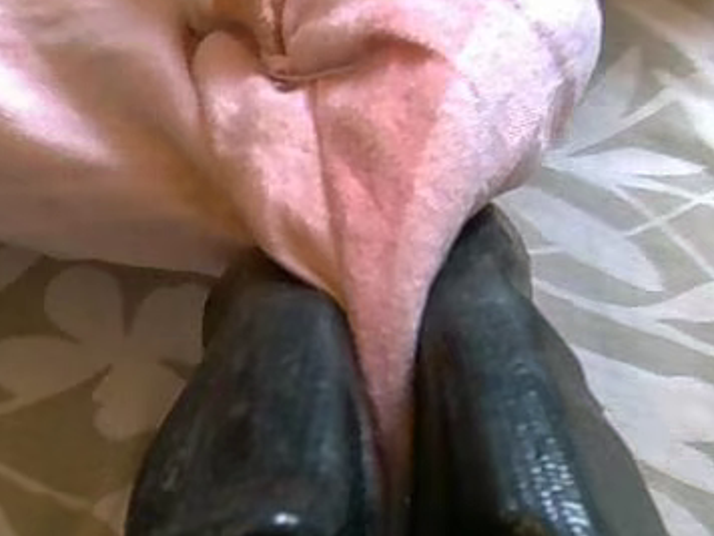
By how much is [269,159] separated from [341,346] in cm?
2.2

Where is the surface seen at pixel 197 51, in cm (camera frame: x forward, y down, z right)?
(9.3, -2.5, -1.8)

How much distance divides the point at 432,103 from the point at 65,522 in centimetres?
12.8

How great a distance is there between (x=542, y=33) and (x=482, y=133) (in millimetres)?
17

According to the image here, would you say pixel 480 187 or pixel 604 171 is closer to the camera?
pixel 480 187

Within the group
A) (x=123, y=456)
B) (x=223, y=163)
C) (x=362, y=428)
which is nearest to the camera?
(x=362, y=428)

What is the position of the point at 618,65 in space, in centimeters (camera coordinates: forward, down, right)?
(20.8, -5.1, 6.6)

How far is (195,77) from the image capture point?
0.297 feet

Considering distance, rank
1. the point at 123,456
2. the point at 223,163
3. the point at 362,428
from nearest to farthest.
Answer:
the point at 362,428 < the point at 223,163 < the point at 123,456

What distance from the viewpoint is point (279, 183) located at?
7.4 centimetres

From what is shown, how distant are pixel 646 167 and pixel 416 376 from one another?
0.14m

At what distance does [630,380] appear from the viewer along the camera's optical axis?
0.539ft

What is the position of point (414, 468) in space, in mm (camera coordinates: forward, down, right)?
(64, 16, 4)

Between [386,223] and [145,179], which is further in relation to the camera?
[145,179]

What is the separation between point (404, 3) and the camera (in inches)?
3.07

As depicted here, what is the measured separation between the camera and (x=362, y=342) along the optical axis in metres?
0.07

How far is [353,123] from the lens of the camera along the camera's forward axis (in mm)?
75

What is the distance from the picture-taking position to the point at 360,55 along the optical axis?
79mm

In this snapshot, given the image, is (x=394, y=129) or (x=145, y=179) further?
(x=145, y=179)

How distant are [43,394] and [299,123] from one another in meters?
0.12

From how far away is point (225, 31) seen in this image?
9.2 centimetres

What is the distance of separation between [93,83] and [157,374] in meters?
0.09

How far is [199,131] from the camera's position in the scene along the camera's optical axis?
87mm
